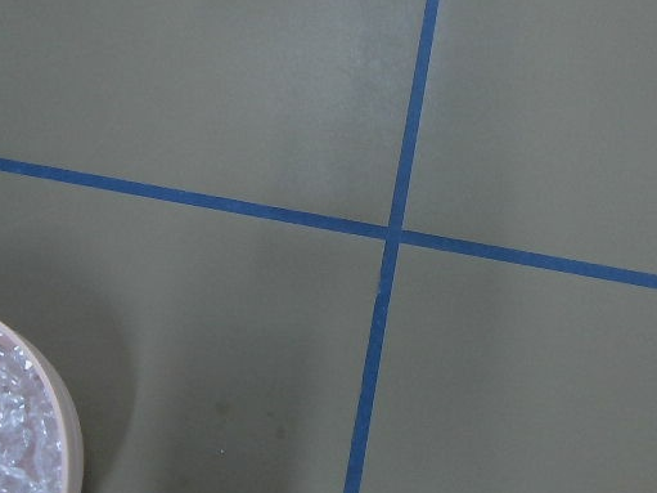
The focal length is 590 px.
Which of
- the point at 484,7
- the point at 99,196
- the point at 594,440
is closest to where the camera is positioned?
the point at 594,440

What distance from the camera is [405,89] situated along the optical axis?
0.46m

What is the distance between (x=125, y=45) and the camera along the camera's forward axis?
473 millimetres

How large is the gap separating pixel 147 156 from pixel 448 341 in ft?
0.86

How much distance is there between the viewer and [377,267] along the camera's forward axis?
1.423 feet

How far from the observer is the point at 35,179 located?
448mm

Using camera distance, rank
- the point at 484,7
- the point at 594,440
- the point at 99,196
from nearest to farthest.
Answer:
the point at 594,440 < the point at 99,196 < the point at 484,7

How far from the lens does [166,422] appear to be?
1.345 ft

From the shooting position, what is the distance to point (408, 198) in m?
0.45

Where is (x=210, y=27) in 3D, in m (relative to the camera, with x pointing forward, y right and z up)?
(0.476, -0.097, 0.179)

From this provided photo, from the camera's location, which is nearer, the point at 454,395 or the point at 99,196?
the point at 454,395

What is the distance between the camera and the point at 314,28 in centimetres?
47.6

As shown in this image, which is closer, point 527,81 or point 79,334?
point 79,334

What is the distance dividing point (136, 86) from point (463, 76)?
0.850 feet

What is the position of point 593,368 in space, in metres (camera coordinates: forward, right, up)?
(0.419, 0.182, -0.084)

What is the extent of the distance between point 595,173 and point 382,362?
21.4cm

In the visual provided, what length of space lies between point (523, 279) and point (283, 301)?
17.3 cm

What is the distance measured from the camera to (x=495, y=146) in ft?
1.49

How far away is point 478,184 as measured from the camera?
1.468 feet

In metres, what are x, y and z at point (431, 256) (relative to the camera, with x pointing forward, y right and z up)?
(0.435, 0.075, -0.007)

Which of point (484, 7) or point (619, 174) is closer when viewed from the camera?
point (619, 174)

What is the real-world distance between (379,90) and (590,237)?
19.1 centimetres

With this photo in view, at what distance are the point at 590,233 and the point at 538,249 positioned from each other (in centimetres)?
4.1
